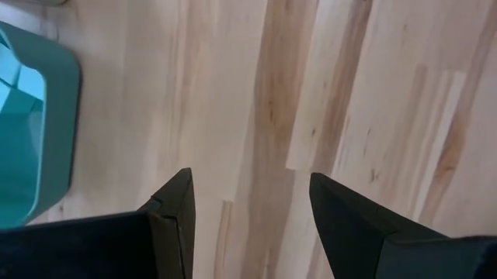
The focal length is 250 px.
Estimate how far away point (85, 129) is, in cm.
26.7
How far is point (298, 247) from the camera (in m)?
0.255
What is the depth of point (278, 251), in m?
0.259
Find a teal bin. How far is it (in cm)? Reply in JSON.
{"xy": [39, 65], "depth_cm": 20.0}
